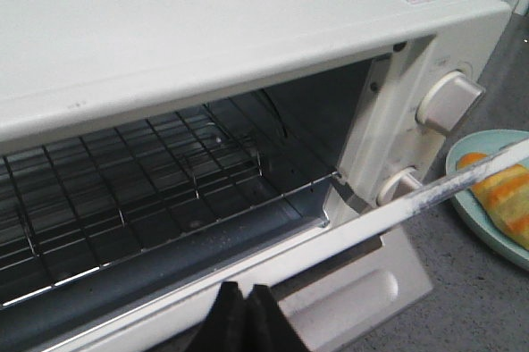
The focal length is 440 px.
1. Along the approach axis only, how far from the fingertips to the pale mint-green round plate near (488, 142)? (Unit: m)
0.298 m
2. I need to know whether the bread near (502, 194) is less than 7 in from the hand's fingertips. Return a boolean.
false
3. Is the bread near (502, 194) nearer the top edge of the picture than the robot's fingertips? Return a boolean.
true
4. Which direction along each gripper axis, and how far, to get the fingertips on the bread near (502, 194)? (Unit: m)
right 0.217 m / down 0.055 m / forward 0.244 m
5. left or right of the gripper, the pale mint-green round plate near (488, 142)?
right
